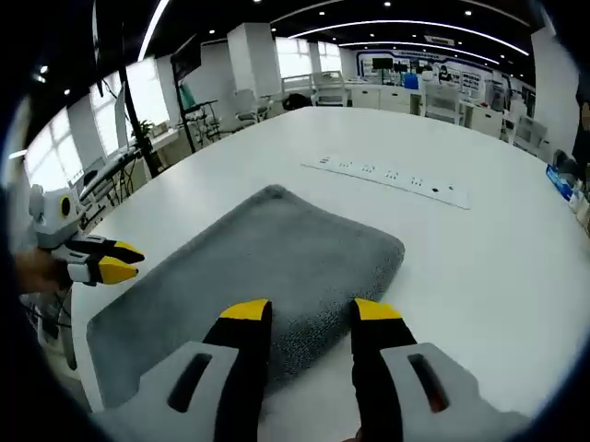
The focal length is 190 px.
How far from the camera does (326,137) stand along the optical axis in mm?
462

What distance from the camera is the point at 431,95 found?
1.670m

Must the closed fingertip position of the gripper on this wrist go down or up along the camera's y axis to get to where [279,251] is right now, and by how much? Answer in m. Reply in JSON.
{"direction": "up", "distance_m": 0.023}

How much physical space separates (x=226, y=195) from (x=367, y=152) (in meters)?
0.278

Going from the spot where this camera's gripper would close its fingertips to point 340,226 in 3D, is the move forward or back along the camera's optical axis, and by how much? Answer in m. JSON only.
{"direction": "forward", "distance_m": 0.056}

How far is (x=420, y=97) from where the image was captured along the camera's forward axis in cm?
178.0

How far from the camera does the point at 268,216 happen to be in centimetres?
21.2

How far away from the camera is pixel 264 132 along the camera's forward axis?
598 mm

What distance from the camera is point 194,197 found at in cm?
32.5

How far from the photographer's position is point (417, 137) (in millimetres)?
421

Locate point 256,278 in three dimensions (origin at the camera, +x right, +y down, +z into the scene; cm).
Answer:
(-3.9, 5.1, 14.9)

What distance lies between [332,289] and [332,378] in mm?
69

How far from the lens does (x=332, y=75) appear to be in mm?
2187

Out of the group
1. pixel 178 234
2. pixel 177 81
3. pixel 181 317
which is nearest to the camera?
pixel 181 317

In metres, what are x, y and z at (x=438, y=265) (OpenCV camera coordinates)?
(0.130, 0.049, 0.155)

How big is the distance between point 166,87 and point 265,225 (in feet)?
16.270

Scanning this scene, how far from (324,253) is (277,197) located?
10.8cm

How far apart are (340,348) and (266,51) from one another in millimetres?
4977

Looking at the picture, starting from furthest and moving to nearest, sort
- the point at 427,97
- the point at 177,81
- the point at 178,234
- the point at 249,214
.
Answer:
the point at 427,97 > the point at 177,81 > the point at 178,234 > the point at 249,214

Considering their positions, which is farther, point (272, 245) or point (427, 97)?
point (427, 97)

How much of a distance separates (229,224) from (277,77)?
477.0 centimetres

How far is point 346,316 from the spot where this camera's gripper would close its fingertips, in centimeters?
2.3

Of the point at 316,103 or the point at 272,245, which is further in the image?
the point at 316,103

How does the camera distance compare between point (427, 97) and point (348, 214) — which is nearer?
point (348, 214)

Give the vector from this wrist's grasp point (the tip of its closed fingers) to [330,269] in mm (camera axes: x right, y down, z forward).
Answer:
(8, -14, 19)

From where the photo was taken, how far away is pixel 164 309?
0.130 metres

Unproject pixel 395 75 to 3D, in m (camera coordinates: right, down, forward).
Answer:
(2.519, -3.914, 3.967)
